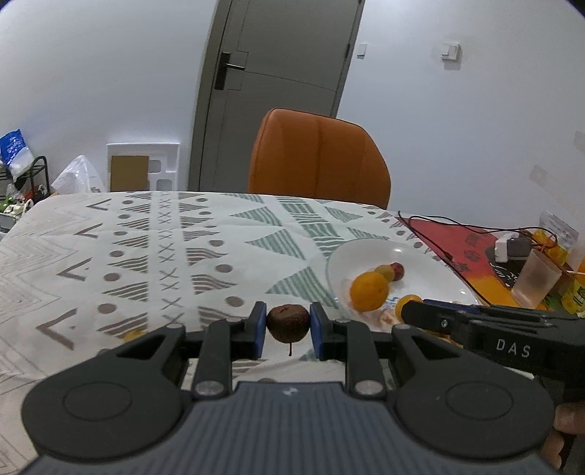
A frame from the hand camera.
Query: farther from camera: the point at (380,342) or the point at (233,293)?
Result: The point at (233,293).
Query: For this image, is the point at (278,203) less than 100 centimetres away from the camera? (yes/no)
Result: Yes.
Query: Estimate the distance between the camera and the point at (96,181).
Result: 124.2 centimetres.
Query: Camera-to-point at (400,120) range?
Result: 115.4 centimetres.
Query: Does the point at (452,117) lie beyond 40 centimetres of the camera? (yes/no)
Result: Yes.
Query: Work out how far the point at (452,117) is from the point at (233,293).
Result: 108.6 centimetres.
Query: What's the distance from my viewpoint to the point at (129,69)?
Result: 110.1 centimetres.
